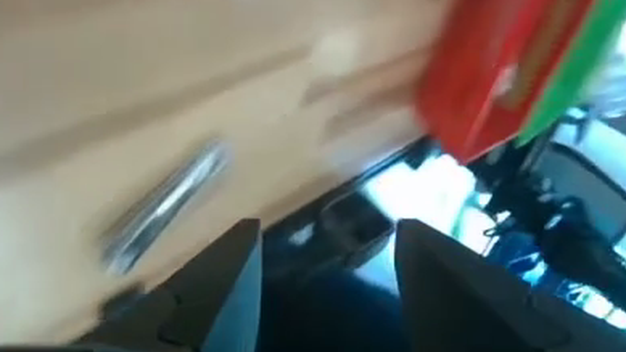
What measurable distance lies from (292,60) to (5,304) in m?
0.18

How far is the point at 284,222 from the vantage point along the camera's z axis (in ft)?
1.23

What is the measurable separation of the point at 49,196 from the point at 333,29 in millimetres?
165

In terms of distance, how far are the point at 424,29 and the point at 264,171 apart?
0.477ft

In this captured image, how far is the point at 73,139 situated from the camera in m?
0.20

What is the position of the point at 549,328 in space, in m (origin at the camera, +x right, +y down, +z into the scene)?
(0.028, 0.018, 0.064)

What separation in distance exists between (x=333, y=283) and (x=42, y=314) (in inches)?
7.71

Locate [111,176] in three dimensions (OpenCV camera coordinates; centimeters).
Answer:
(-9.1, 0.0, 23.1)

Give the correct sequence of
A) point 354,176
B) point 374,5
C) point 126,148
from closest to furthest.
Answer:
point 126,148 → point 374,5 → point 354,176

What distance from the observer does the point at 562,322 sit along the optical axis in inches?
2.58

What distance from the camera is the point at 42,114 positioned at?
0.19m

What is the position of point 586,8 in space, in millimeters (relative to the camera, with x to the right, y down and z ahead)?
(204, -125, 391)

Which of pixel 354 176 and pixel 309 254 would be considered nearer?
pixel 309 254

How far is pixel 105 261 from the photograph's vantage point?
10.11 inches

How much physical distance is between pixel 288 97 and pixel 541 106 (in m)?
0.33

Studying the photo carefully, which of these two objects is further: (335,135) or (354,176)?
(354,176)

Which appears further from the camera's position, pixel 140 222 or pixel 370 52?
pixel 370 52

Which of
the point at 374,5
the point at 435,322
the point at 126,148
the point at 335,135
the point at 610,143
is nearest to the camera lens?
the point at 435,322

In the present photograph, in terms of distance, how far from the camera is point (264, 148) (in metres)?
0.30

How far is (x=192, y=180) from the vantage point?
0.26 metres

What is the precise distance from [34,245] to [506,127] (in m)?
0.37

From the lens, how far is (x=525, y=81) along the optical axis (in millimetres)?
437

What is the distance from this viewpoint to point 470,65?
35.9cm
